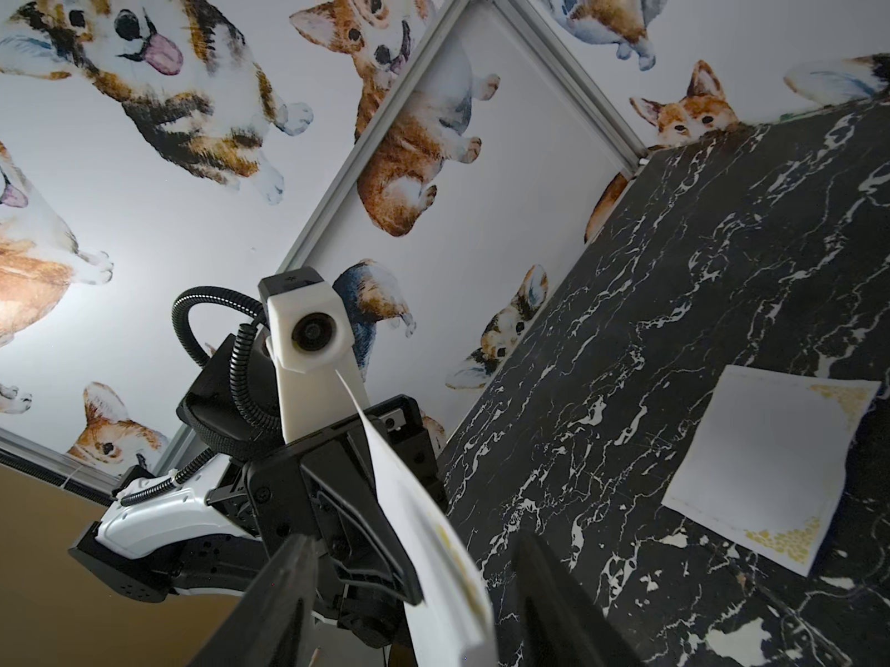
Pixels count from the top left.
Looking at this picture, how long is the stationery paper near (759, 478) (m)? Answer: I make the stationery paper near (759, 478) about 0.142 m.
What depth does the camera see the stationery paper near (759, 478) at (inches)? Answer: About 11.7 in.
